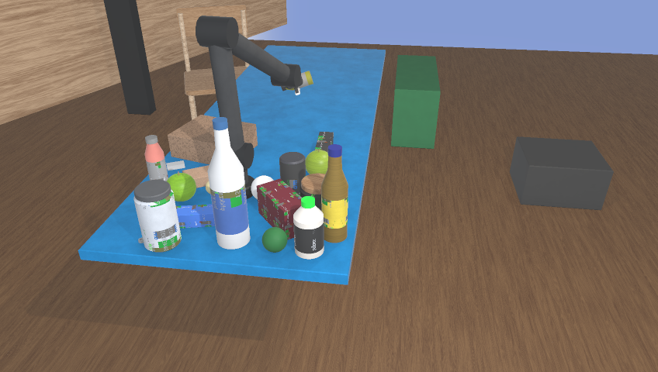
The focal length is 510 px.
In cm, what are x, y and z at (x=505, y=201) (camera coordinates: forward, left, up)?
(276.7, -96.4, -8.3)

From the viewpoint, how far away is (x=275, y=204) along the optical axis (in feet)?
3.839

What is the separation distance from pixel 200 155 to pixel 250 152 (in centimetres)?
26.4

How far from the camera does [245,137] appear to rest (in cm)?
153.6

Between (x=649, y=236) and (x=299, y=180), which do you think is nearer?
(x=299, y=180)

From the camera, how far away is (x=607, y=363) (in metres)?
1.818

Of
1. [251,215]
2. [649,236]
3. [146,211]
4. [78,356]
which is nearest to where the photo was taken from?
[146,211]

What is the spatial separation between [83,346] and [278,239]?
47.98 inches

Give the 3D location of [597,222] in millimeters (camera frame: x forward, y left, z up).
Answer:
(2587, -1369, -188)

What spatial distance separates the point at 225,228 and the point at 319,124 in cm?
73.6

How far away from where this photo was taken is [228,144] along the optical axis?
1051 millimetres

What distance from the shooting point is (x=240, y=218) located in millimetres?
1119

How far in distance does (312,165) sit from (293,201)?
24.0cm

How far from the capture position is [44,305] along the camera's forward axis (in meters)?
2.072

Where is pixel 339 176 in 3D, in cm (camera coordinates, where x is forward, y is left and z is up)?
(109.7, -2.3, 2.1)

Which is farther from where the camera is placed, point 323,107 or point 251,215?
point 323,107

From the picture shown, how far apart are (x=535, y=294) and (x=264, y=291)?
1.142 metres

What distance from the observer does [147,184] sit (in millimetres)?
1110

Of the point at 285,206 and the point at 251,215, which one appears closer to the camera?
the point at 285,206

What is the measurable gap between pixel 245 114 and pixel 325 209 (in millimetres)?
827

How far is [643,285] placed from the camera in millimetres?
2177

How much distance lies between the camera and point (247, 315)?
6.638 ft

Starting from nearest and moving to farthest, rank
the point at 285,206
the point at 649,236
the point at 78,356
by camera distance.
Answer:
1. the point at 285,206
2. the point at 78,356
3. the point at 649,236
